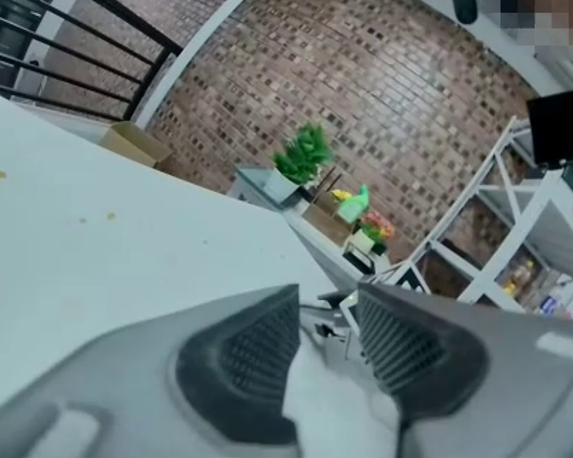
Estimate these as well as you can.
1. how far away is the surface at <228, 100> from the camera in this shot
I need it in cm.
129.0 cm
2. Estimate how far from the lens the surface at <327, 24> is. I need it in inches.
38.6 in
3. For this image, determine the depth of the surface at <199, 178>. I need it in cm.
146.6 cm
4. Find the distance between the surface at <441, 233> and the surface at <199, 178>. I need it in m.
1.616 m
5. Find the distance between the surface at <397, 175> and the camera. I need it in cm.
108.9 cm
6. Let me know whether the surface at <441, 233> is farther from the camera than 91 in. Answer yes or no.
no
